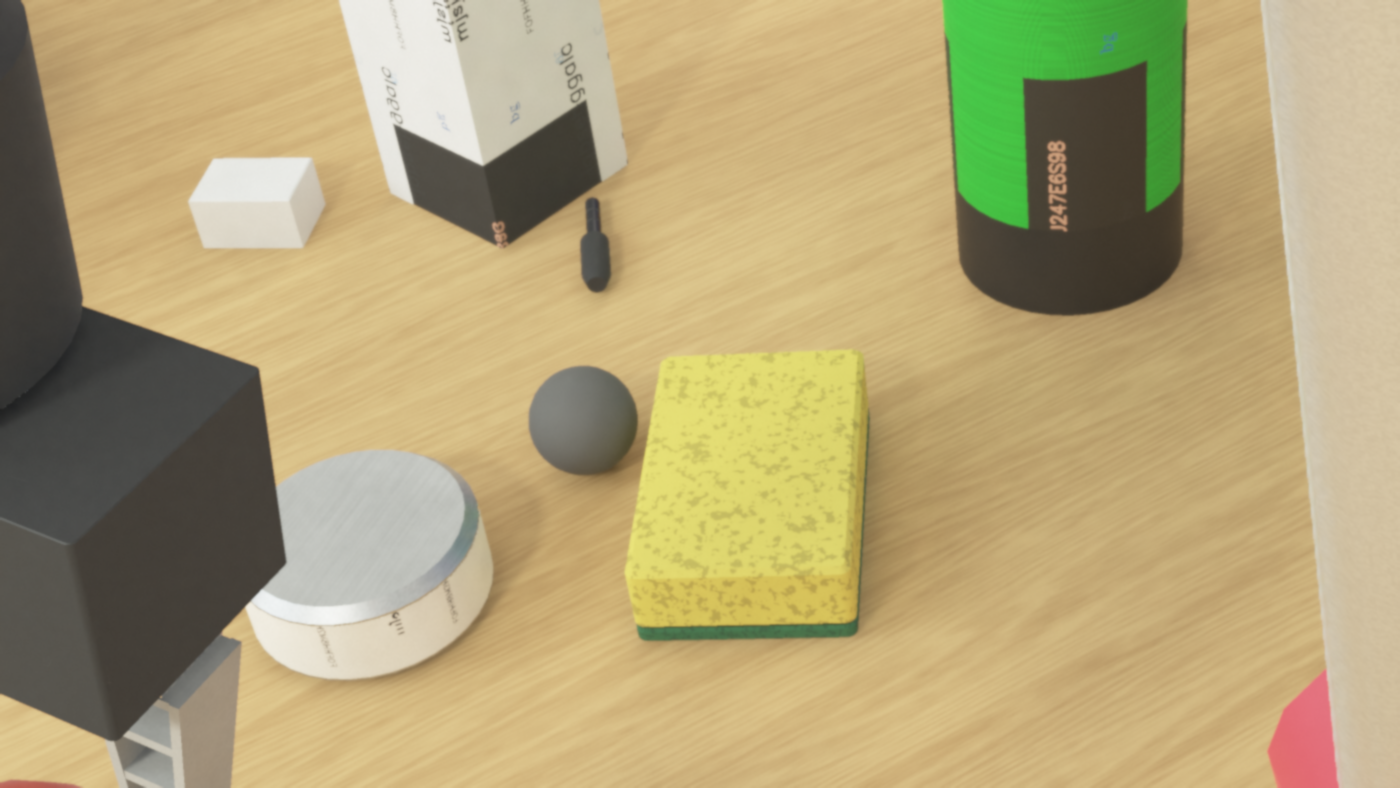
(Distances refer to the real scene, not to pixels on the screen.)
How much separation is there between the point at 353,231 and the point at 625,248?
12.4cm

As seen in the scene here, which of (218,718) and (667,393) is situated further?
(667,393)

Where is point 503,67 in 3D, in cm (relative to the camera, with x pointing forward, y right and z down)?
(86.3, -7.9, -13.1)

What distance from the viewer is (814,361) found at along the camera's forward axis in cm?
76.9

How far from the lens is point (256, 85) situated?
1.035 metres

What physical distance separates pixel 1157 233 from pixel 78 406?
22.05 inches

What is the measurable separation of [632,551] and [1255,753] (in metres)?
0.206

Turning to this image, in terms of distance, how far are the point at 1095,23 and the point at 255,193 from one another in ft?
1.216

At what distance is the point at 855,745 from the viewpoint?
26.47 inches

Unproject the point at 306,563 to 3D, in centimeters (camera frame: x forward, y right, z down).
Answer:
(71.7, -13.1, 5.7)

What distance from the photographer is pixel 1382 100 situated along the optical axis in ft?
1.023

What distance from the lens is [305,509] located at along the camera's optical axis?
0.738 meters

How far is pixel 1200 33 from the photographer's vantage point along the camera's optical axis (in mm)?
963

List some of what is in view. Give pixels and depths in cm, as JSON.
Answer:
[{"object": "plug", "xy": [594, 250], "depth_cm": 87.3}, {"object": "sponge", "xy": [752, 498], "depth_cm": 71.8}]

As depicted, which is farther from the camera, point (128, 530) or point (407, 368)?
point (407, 368)

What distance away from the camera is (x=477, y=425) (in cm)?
81.6

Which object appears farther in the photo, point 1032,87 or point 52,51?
point 52,51

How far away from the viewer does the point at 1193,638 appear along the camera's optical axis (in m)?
0.688
